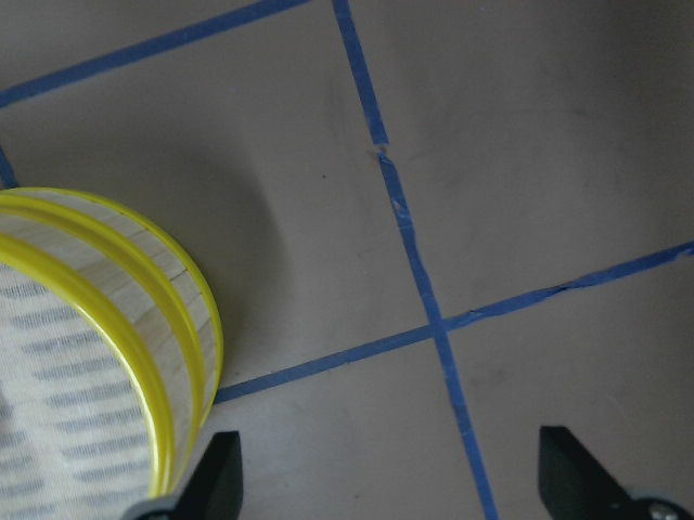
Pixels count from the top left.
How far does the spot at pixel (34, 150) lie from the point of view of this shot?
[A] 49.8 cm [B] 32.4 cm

B

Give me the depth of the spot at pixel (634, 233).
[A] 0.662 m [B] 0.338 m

B

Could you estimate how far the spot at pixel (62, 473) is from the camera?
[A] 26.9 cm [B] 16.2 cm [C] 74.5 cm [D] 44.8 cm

A

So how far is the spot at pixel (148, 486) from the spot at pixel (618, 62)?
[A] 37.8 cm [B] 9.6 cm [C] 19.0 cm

A

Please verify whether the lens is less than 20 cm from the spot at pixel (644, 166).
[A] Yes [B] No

B

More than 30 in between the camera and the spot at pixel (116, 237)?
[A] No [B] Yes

A

